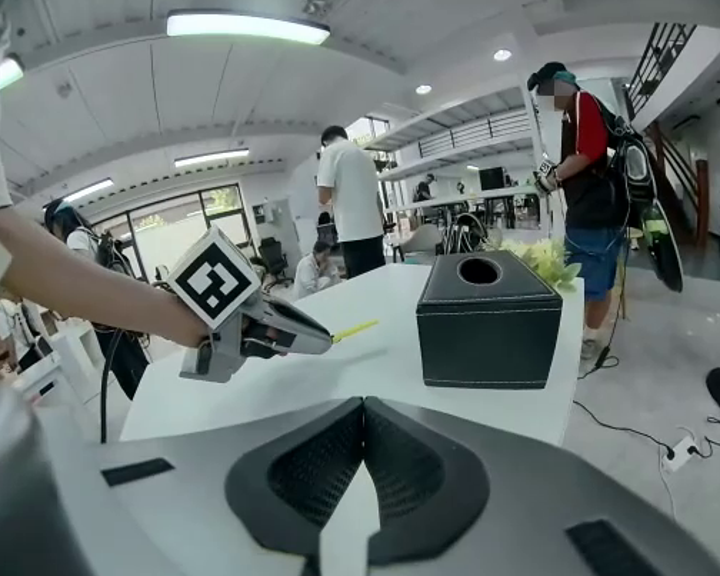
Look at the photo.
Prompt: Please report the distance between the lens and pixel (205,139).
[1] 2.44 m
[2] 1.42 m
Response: 1

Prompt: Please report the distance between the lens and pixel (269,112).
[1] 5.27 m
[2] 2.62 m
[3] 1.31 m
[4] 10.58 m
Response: 2

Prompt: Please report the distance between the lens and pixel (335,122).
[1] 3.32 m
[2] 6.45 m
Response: 1

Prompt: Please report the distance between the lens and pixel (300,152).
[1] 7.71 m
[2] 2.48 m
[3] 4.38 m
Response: 3

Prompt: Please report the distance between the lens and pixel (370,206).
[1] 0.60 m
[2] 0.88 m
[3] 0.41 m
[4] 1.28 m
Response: 4

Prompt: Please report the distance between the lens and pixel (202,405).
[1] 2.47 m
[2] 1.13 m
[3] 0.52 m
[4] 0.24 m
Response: 4

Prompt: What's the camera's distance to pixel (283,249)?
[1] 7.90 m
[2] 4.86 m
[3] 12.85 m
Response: 2

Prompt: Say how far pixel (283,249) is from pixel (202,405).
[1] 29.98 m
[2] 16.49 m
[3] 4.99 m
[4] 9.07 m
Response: 3

